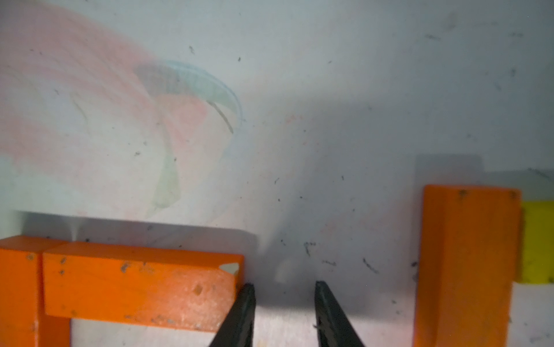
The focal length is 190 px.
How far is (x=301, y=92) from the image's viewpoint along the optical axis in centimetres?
9.1

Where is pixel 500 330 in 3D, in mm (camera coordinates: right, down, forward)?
(90, 57, 79)

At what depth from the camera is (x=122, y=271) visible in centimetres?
8.8

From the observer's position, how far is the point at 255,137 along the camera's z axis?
3.69 inches

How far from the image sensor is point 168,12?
0.092 metres

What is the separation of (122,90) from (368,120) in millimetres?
120

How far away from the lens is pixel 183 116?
95 mm

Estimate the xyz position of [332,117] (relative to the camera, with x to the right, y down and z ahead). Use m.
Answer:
(0.025, -0.027, 0.091)

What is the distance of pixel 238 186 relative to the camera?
3.76 inches

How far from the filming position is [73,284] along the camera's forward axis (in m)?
0.090

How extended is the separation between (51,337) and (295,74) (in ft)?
0.556

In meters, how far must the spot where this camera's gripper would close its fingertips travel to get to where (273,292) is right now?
0.005

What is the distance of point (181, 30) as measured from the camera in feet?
0.304

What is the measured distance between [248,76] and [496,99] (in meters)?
0.112

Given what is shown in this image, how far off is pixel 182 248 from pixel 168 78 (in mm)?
79

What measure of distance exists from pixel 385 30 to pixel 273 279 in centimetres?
12.0

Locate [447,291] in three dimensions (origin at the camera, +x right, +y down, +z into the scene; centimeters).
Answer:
(6.9, 4.3, 8.0)

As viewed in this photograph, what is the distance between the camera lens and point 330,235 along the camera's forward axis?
9.4 cm

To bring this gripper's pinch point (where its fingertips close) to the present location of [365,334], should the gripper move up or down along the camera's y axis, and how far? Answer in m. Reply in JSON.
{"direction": "down", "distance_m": 0.020}

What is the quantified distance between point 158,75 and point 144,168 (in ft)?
0.141

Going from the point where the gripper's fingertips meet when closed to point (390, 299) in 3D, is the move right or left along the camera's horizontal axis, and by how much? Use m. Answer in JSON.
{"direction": "right", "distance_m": 0.053}

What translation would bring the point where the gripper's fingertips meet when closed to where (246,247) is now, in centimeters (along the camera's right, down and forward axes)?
(-1.7, -1.9, 0.2)
